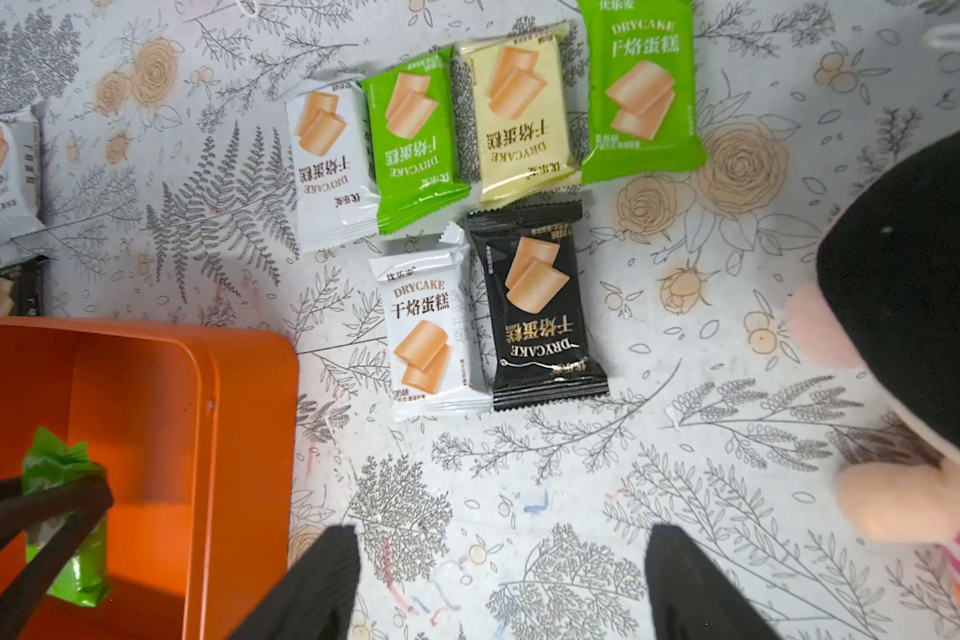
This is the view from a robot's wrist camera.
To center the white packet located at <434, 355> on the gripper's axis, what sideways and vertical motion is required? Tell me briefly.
Move the gripper 1.3 in left and 1.4 in down.
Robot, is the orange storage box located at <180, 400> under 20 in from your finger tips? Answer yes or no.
yes
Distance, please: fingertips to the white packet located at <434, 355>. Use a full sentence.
Right now, the white packet located at <434, 355> is 5.1 in from the gripper tips.
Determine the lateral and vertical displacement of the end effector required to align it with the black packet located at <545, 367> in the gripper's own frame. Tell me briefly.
You'd move 0.7 in right and 1.2 in down.
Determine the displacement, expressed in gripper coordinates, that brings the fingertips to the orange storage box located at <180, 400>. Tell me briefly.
Shift 7.9 in left, 3.6 in down and 6.2 in forward.
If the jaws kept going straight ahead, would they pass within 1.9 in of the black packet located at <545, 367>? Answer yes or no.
yes
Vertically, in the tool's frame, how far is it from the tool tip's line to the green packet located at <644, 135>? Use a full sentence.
The up/down move of the end effector in its own frame that lines it up with the green packet located at <644, 135> is 2.3 in up.
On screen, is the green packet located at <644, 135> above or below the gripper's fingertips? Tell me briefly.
In the photo, the green packet located at <644, 135> is above the gripper's fingertips.
